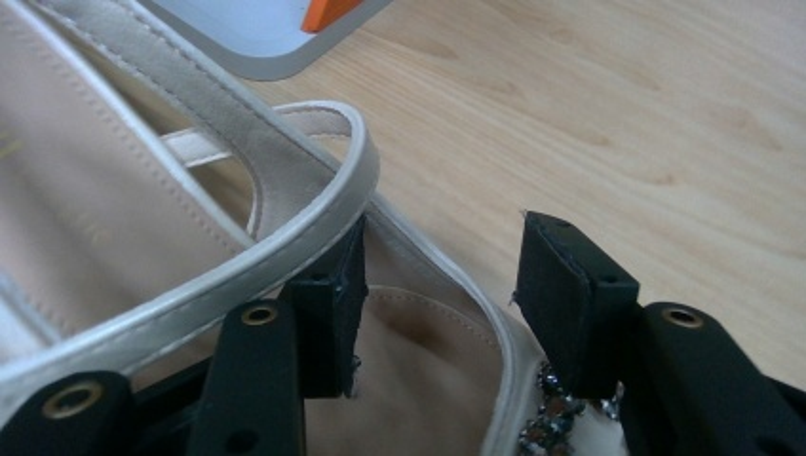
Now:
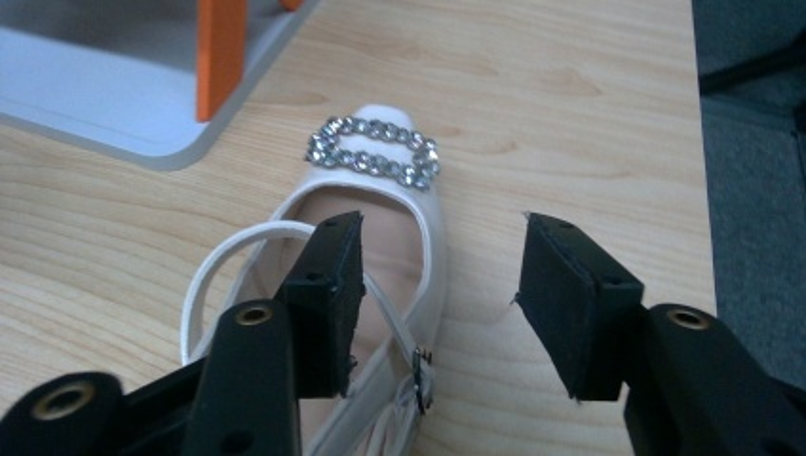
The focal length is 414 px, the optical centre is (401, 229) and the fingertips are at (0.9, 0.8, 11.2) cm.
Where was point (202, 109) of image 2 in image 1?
[313, 17]
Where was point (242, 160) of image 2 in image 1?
[339, 94]
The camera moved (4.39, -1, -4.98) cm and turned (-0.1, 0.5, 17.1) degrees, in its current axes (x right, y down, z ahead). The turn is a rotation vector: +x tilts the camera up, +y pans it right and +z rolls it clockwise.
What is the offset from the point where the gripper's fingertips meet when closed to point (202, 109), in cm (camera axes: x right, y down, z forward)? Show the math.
Match in image 1: (313, 17)
Lens distortion: small
Corrected for the turn = (313, 17) rotated by (0.1, -0.5, -17.1) degrees = (250, 51)
Shift in y = 51 - 109 = -58 px
Pixels from centre = 51 - 229 = -178 px
Depth = (focal length · move down - pixels from centre · move ahead) / shift = (414 · (-1) - (-178) · (-4.98)) / (-58) = (-414 - 886.44) / (-58) = -1300.44 / (-58) = 22.4 cm
Right of the camera = (x - centre x) · depth / focal length = (202 - 401) · 22.4 / 414 = -10.8 cm
Down from the camera = (y - centre y) · depth / focal length = (109 - 229) · 22.4 / 414 = -6.5 cm
From the fingertips = (right, down, depth) - fingertips = (-10.8, -6.5, 22.4) - (0.9, 0.8, 11.2) = (-11.7, -7.3, 11.2) cm
If I closed now, would that point be between the fingertips? no
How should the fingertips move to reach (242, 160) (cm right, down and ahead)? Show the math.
Match in image 1: (339, 94)
Lens distortion: small
Corrected for the turn = (339, 94) rotated by (0.1, -0.5, -17.1) degrees = (298, 118)
Shift in x = 298 - 242 = 56 px
Pixels from centre = 298 - 401 = -103 px
Depth = (focal length · move right - pixels from centre · move ahead) / shift = (414 · 4.39 - (-103) · (-4.98)) / 56 = (1817.46 - 512.94) / 56 = 1304.52 / 56 = 23.3 cm
Right of the camera = (x - centre x) · depth / focal length = (242 - 401) · 23.3 / 414 = -8.9 cm
Down from the camera = (y - centre y) · depth / focal length = (160 - 229) · 23.3 / 414 = -3.9 cm
From the fingertips = (right, down, depth) - fingertips = (-8.9, -3.9, 23.3) - (0.9, 0.8, 11.2) = (-9.8, -4.7, 12.1) cm
If I closed now, would that point be between the fingertips? no
